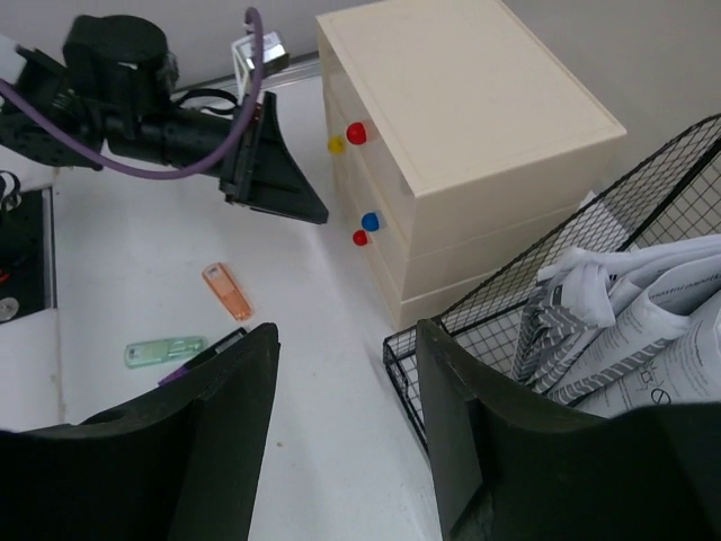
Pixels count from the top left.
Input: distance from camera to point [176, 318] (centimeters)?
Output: Somewhere near 51.6 centimeters.
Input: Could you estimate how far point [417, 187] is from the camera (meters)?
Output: Approximately 0.299 meters.
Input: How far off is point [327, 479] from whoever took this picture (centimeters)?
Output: Somewhere near 43.0 centimeters.
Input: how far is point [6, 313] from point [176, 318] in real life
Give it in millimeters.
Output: My estimate is 201 millimeters.
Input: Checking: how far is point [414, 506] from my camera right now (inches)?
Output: Depth: 16.4 inches.
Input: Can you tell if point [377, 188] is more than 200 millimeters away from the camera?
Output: Yes.
